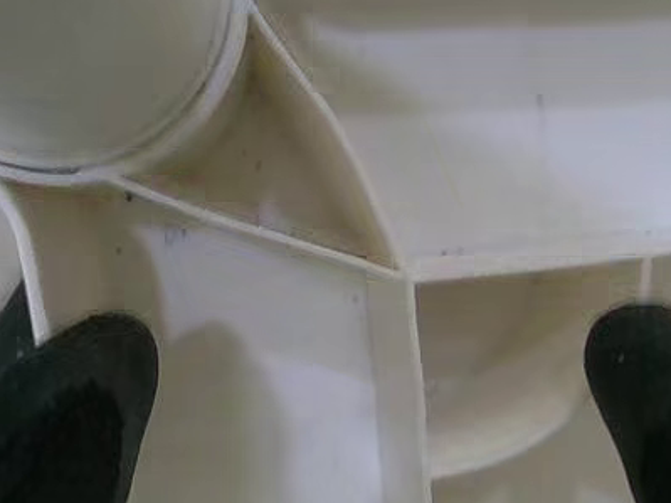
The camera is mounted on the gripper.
Pixel (634, 135) is at a depth of 14 cm.
In this image, the depth of pixel (243, 387) is roughly 13 cm.
Comparing pixel (165, 162) with pixel (515, 86), the nearer to the camera is pixel (165, 162).
Pixel (123, 338) and pixel (374, 110) differ in depth, and the closer of them is pixel (123, 338).
